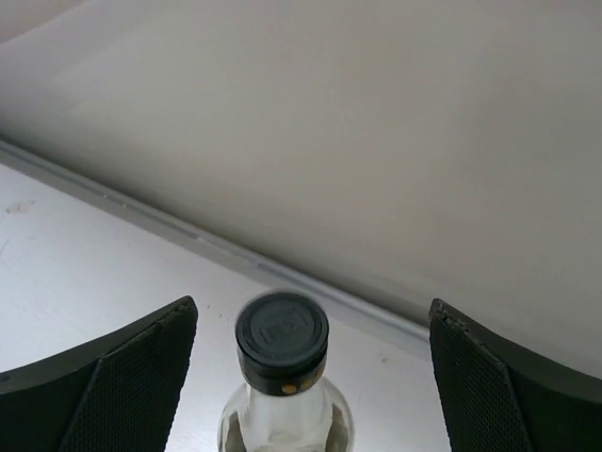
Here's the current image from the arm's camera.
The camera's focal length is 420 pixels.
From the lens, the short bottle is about 0.16 meters away.
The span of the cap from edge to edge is 0.03 meters.
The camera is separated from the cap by 0.14 meters.
